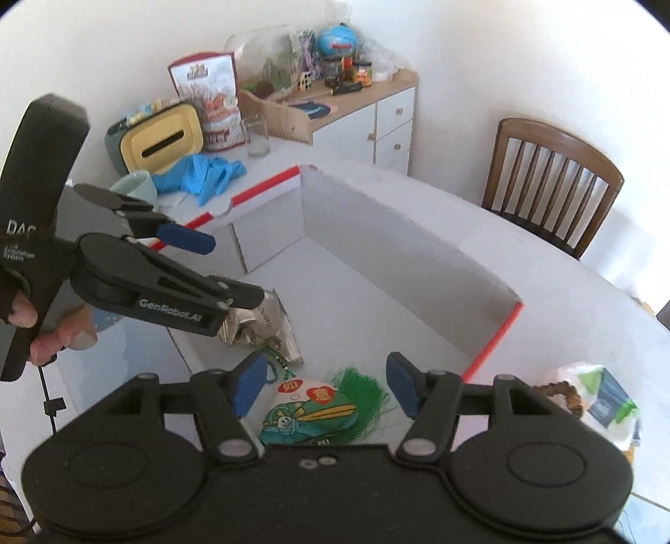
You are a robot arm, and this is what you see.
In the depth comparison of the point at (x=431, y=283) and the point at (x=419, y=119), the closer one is the point at (x=431, y=283).
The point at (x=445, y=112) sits 36.9 inches from the camera.
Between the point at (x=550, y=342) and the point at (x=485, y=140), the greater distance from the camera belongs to the point at (x=485, y=140).
